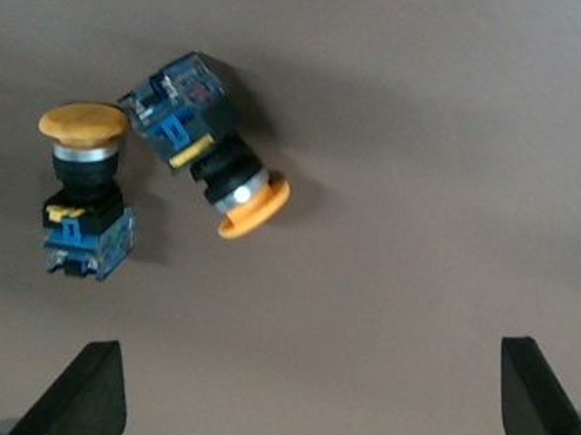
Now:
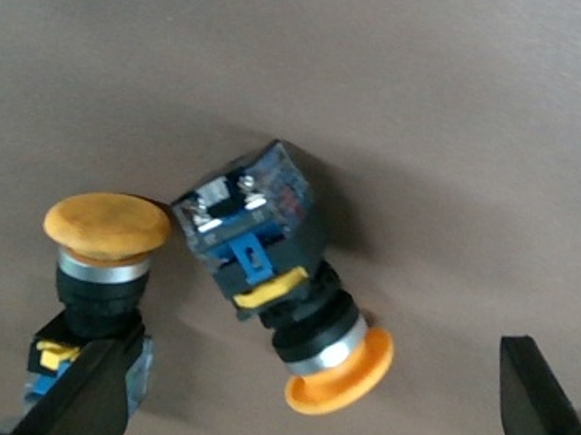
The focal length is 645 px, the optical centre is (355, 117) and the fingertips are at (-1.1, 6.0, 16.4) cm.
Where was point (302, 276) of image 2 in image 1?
[210, 141]
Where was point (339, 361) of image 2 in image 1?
[248, 198]
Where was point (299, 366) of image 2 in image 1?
[220, 204]
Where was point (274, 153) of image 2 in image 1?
[189, 61]
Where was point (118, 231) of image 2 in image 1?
[88, 124]
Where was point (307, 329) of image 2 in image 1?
[223, 178]
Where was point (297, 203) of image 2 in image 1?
[208, 94]
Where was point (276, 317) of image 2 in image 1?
[199, 172]
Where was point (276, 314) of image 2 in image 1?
[198, 169]
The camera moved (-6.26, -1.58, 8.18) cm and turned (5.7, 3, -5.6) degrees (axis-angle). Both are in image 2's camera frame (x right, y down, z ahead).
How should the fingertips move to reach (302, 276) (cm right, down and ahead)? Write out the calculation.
In image 1: (210, 141)
Lens distortion: small
Corrected for the turn = (210, 141) rotated by (-5.7, -3, 5.6) degrees = (168, 190)
Shift in x = 168 − 302 = -134 px
Pixels from centre = 168 − 355 = -187 px
Depth = (focal length × move right − pixels from centre × move ahead) ÷ shift = (645 × (-6.26) − (-187) × 8.18) ÷ (-134) = (-4037.7 − (-1529.66)) ÷ (-134) = -2508.04 ÷ (-134) = 18.7 cm
Right of the camera = (x − centre x) × depth ÷ focal length = (302 − 355) × 18.7 ÷ 645 = -1.5 cm
Down from the camera = (y − centre y) × depth ÷ focal length = (276 − 117) × 18.7 ÷ 645 = 4.6 cm
From the fingertips = (right, down, depth) − fingertips = (-1.5, 4.6, 18.7) − (-1.1, 6.0, 16.4) = (-0.4, -1.4, 2.3) cm
Between the fingers? no
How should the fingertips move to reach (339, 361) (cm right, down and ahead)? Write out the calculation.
In image 1: (248, 198)
Lens distortion: small
Corrected for the turn = (248, 198) rotated by (-5.7, -3, 5.6) degrees = (200, 252)
Shift in x = 200 − 339 = -139 px
Pixels from centre = 200 − 355 = -155 px
Depth = (focal length × move right − pixels from centre × move ahead) ÷ shift = (645 × (-6.26) − (-155) × 8.18) ÷ (-139) = (-4037.7 − (-1267.9)) ÷ (-139) = -2769.8 ÷ (-139) = 19.9 cm
Right of the camera = (x − centre x) × depth ÷ focal length = (339 − 355) × 19.9 ÷ 645 = -0.5 cm
Down from the camera = (y − centre y) × depth ÷ focal length = (361 − 117) × 19.9 ÷ 645 = 7.5 cm
From the fingertips = (right, down, depth) − fingertips = (-0.5, 7.5, 19.9) − (-1.1, 6.0, 16.4) = (0.6, 1.5, 3.5) cm
Between the fingers? no
